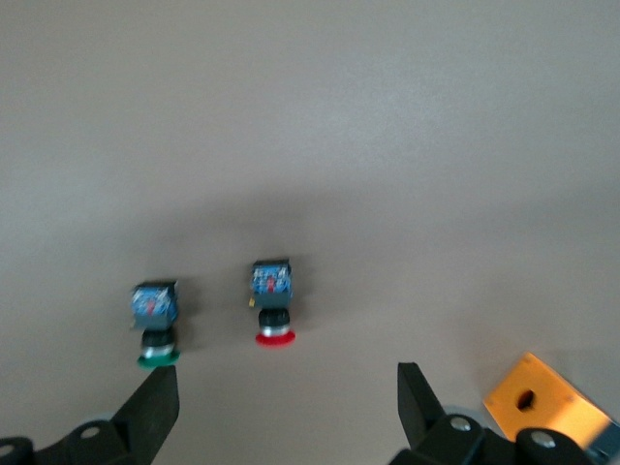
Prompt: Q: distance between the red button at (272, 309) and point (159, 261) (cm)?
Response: approximately 12.2 cm

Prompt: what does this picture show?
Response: it shows a robot gripper's black fingers near a plain grey surface with two small button-like gadgets, one red-ended and one green-ended, and an orange block off to the right.

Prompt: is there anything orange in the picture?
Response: yes, there is.

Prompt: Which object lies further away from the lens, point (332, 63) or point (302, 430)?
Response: point (302, 430)

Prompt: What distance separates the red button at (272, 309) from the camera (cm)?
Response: approximately 35.4 cm

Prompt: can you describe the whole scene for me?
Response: two small gadgets with blue patterned sides sit on a plain grey surface, one with a green round end and the other with a red one. black gripper fingers come in from the bottom left and bottom right. an orange block with a dark hole in it is partly visible at the lower right.

